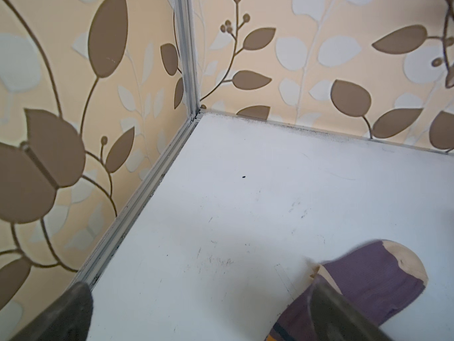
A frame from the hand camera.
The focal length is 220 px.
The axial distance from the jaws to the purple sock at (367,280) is 0.177 meters.
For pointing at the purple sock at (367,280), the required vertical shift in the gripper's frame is down.
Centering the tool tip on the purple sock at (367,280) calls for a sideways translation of 0.267 meters right.
